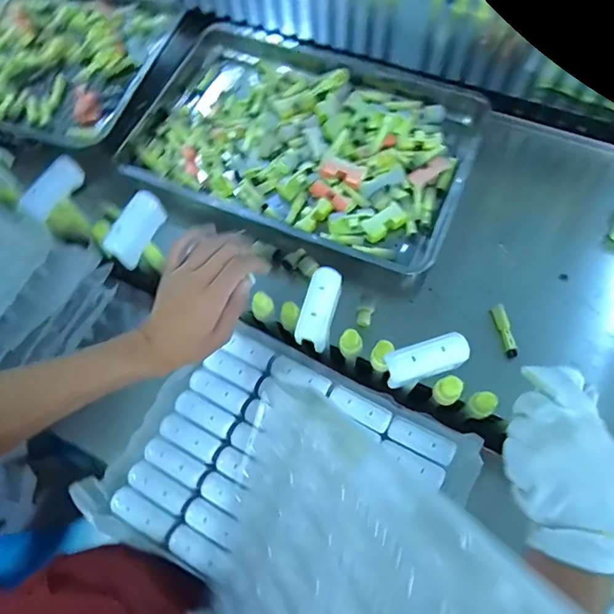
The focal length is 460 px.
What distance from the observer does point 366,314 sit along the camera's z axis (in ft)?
2.290

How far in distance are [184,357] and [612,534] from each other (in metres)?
0.387

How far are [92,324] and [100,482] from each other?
0.241 m

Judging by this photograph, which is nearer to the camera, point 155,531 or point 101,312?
point 155,531

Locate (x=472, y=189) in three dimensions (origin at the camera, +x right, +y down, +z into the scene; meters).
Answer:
(0.370, -0.262, 1.025)

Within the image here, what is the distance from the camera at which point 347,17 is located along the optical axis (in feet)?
2.822

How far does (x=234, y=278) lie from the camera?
17.87 inches

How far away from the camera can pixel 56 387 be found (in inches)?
15.72

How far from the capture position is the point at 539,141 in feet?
3.038

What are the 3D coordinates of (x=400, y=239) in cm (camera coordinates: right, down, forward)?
(15.5, -11.3, 76.2)

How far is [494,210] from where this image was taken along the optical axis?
102.3cm

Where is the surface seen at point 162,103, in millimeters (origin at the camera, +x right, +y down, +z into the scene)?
(-273, -387, 870)

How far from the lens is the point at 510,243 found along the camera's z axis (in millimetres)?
741

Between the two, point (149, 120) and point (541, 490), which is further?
point (149, 120)

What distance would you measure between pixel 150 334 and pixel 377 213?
44.7 centimetres

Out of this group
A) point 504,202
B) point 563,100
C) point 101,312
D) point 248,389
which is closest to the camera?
point 248,389

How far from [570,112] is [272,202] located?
55.7 cm

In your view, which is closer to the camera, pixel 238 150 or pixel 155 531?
pixel 155 531

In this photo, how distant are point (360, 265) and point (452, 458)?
0.324 meters

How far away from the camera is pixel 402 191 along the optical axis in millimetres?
785

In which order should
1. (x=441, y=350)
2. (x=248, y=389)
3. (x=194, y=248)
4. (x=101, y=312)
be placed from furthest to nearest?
(x=101, y=312)
(x=248, y=389)
(x=194, y=248)
(x=441, y=350)

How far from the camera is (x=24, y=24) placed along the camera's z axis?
36.72 inches

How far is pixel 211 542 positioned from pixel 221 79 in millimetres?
839
